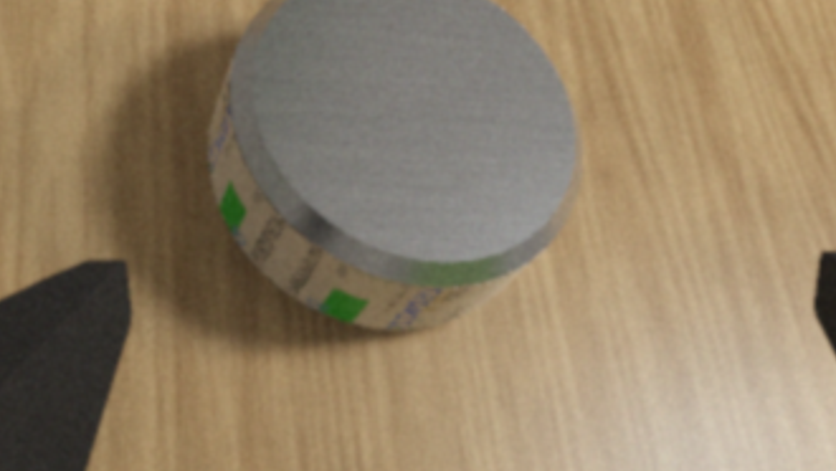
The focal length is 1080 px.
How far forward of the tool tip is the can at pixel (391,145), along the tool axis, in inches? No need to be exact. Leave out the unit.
3
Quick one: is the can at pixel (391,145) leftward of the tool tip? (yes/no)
Yes.
